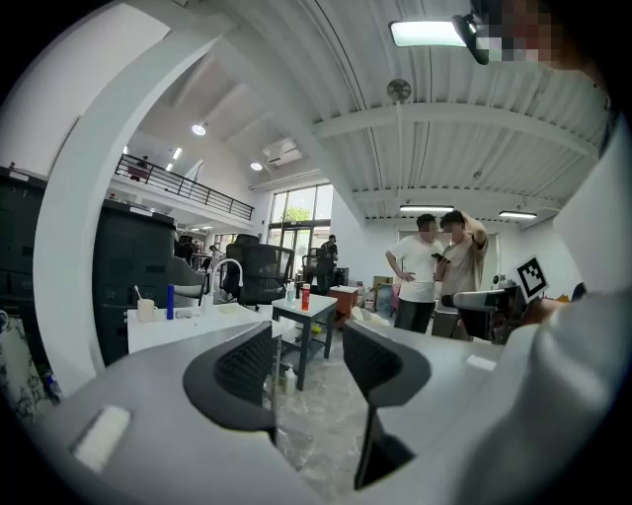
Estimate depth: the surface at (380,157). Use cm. 201.3 cm
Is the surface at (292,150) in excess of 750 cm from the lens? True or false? false
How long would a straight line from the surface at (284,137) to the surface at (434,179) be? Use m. 5.217 m
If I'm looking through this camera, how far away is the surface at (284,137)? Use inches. 191.5 in
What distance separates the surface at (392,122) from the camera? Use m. 1.174 m
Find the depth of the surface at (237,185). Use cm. 640.5 cm
